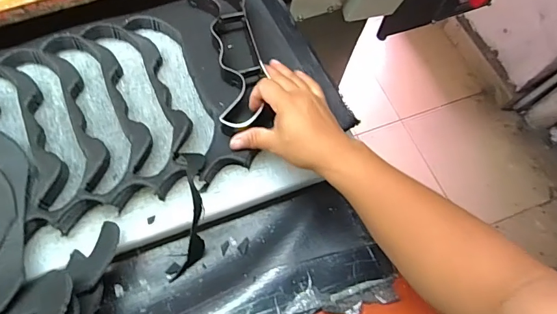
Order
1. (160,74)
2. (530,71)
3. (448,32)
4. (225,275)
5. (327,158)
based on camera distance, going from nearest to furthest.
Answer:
(327,158)
(225,275)
(160,74)
(530,71)
(448,32)

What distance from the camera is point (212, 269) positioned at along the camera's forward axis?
48.1cm

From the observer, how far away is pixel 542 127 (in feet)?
5.774

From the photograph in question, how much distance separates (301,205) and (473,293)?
0.691 feet

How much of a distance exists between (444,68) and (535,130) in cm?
44.3

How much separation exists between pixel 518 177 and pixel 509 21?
0.600 m

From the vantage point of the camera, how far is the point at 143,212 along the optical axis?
46.6cm

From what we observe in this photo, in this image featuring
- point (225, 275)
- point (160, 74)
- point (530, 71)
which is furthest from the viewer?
point (530, 71)

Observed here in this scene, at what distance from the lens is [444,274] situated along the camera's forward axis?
390mm

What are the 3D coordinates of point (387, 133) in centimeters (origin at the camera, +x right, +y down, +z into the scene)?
(45.4, -10.0, 179.1)

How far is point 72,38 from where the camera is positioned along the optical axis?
51.2 cm

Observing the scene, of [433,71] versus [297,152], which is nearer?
[297,152]

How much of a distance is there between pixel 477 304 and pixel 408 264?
65 millimetres

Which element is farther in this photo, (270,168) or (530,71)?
(530,71)

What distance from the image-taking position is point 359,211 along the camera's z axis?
17.17 inches

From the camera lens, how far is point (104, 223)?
1.498 ft

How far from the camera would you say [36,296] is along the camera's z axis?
39.4 cm

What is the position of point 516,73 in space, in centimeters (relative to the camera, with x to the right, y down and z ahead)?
(92.8, -32.8, 170.2)

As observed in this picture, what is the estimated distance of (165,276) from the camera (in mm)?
477

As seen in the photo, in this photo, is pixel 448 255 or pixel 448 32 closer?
pixel 448 255

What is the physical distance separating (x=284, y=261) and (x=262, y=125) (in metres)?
0.159

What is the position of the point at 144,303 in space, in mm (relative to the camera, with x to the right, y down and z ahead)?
(-152, 166, 461)

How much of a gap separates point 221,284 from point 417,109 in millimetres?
1480
